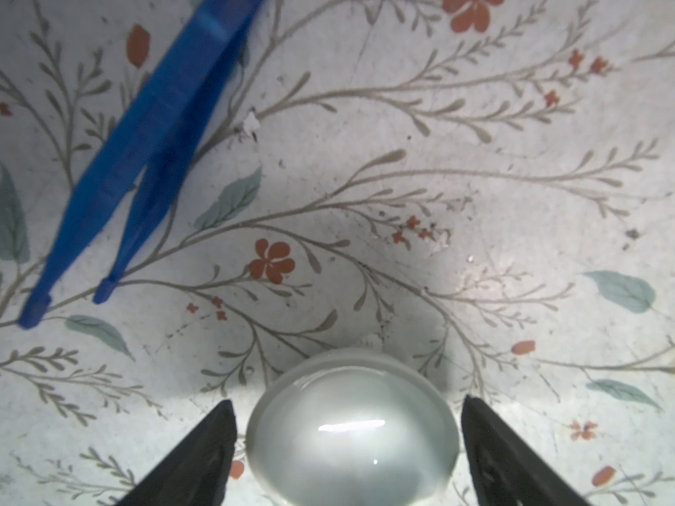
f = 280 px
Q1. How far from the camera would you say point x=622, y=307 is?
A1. 9.1 cm

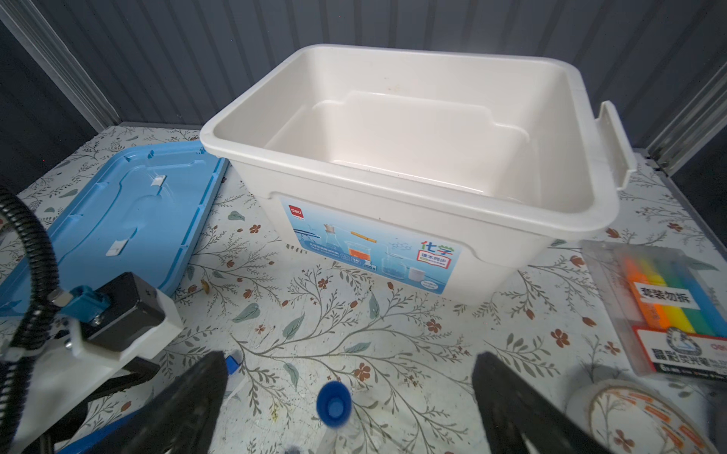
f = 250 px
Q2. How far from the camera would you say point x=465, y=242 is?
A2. 20.1 cm

